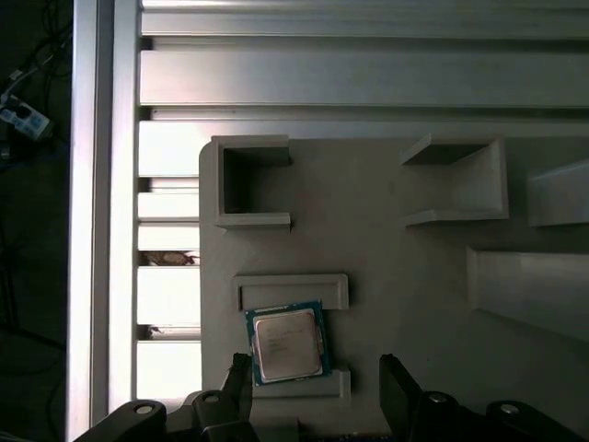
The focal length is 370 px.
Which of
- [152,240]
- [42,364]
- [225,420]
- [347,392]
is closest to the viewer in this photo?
[225,420]

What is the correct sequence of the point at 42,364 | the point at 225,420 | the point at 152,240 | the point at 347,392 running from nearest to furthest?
the point at 225,420 < the point at 347,392 < the point at 152,240 < the point at 42,364

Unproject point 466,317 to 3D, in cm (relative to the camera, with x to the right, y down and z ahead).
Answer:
(9.1, 4.8, 19.1)

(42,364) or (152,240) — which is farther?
(42,364)

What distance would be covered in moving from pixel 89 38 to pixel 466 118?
0.703 feet

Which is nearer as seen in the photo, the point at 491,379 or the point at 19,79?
the point at 491,379

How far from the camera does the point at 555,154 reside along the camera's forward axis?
197 millimetres

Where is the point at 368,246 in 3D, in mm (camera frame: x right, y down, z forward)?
(39, 11, 191)

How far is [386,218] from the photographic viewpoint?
19.2 cm

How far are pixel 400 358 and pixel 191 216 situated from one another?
0.440 ft

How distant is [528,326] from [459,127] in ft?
0.373

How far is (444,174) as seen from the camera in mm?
193

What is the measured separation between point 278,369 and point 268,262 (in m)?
0.052

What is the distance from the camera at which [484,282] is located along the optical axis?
0.593ft

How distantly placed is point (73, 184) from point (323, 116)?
14.1 cm

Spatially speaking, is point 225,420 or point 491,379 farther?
point 491,379

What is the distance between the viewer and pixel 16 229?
102.2cm

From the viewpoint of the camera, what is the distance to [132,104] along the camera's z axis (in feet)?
0.649

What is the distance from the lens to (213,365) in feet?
0.613

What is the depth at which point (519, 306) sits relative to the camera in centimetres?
15.4

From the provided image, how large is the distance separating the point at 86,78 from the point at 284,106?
109mm

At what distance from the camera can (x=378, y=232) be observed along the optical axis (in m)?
0.191

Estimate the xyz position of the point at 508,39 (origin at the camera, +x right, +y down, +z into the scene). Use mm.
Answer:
(122, -107, 206)
